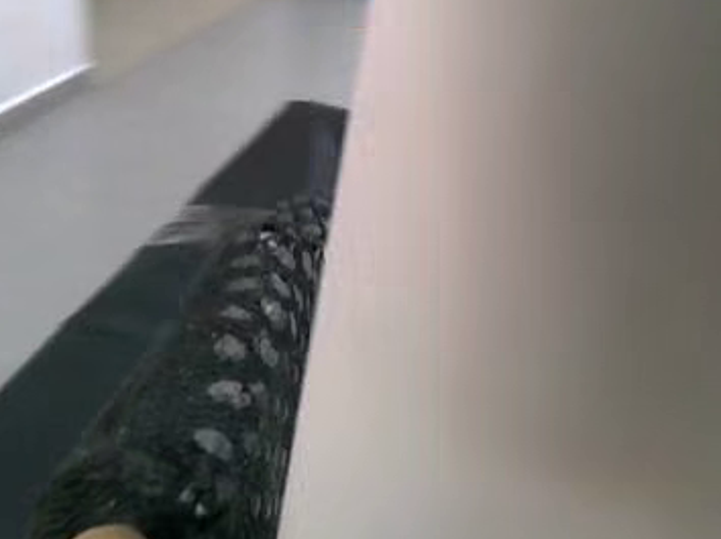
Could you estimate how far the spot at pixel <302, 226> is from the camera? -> approximately 3.4 inches
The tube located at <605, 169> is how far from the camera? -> approximately 1.7 inches
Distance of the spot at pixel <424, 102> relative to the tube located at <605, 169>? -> approximately 0.5 inches
